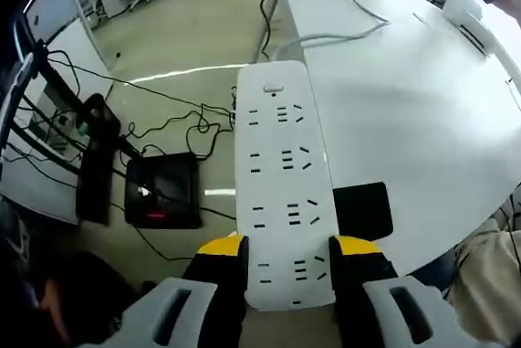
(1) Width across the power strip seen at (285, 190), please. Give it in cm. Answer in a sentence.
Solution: The true width of the power strip seen at (285, 190) is 7.2 centimeters.
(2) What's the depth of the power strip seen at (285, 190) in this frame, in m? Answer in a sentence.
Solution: The estimated depth of the power strip seen at (285, 190) from the camera is 0.137 meters.
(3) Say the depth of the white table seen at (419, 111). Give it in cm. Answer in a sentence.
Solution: The white table seen at (419, 111) sits 21.3 centimeters from the camera.
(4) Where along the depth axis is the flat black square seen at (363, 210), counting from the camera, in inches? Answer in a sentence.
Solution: Measured from the camera, the flat black square seen at (363, 210) is 5.7 inches away.
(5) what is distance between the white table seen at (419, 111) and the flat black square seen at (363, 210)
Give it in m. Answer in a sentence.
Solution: Going straight from the white table seen at (419, 111) to the flat black square seen at (363, 210) covers 0.169 meters.
